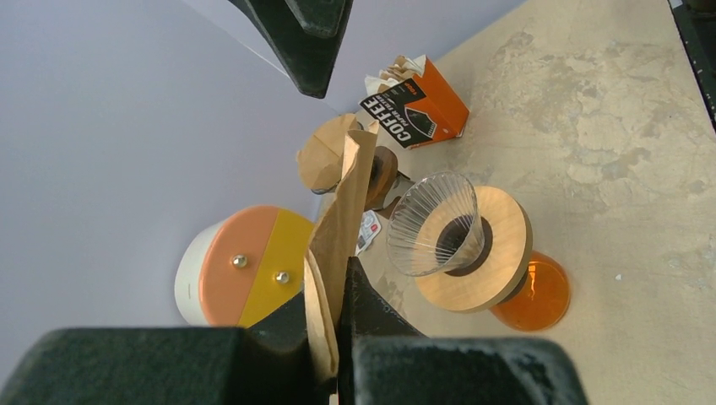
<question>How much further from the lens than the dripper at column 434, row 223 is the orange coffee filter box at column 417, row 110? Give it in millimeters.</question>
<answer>About 251 millimetres.</answer>
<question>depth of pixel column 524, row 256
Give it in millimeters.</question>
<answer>About 281 millimetres.</answer>
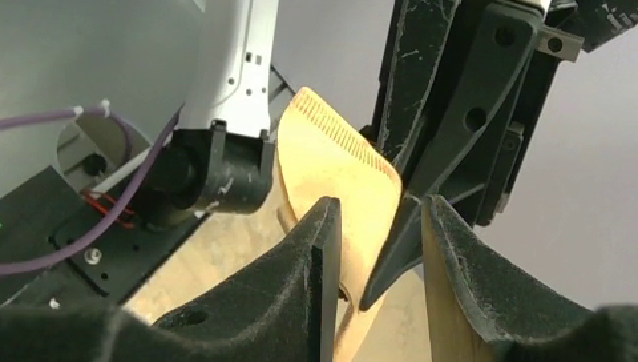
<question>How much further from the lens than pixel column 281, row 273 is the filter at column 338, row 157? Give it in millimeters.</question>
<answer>About 86 millimetres.</answer>
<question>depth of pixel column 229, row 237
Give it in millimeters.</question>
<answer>About 643 millimetres.</answer>
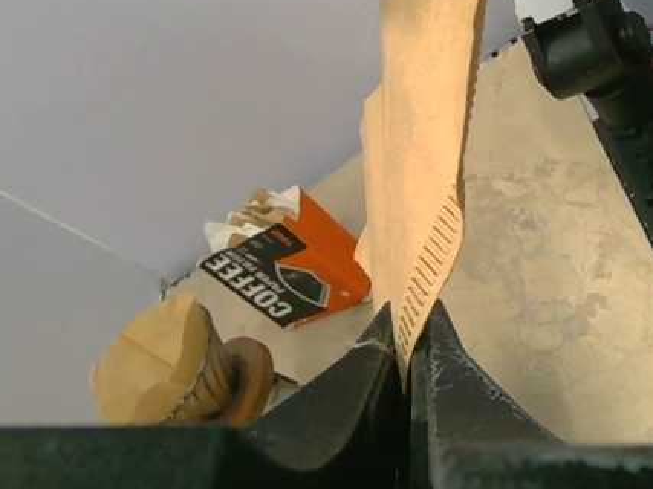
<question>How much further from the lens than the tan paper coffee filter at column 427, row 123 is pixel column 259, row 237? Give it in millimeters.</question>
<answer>About 580 millimetres.</answer>
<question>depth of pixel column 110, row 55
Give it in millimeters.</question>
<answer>About 852 millimetres.</answer>
